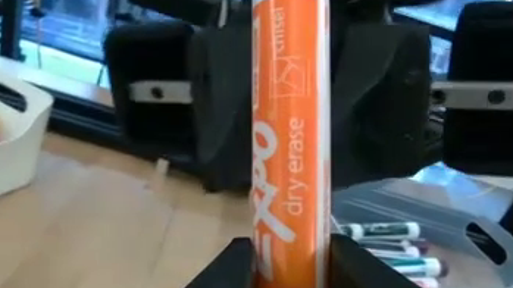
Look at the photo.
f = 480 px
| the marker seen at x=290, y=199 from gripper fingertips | 19 mm |
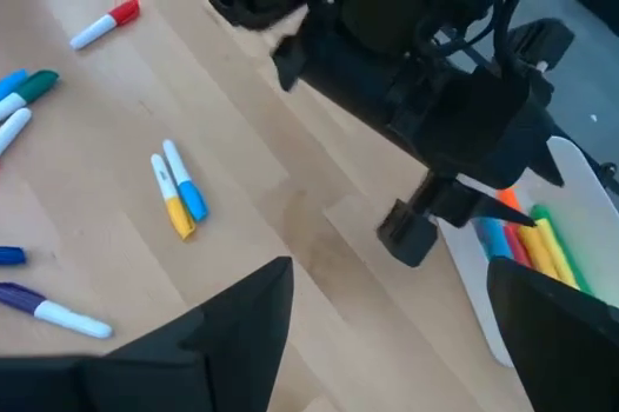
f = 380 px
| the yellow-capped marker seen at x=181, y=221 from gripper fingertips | 268 mm |
